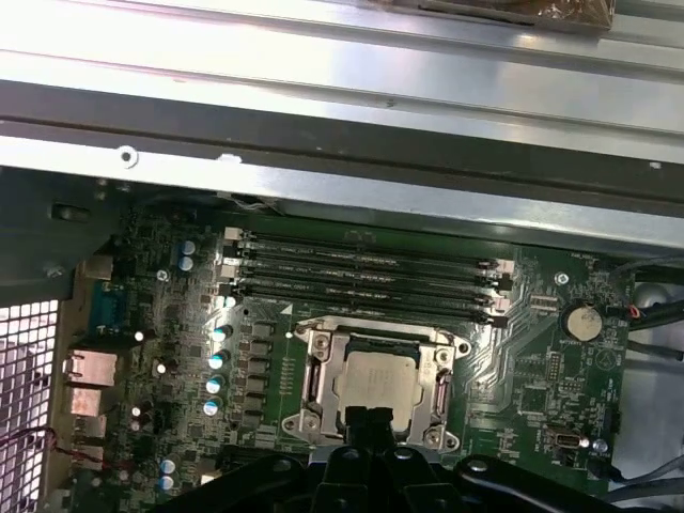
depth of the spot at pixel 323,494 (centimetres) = 9.3
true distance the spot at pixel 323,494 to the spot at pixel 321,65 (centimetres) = 24.7
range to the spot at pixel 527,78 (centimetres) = 26.8
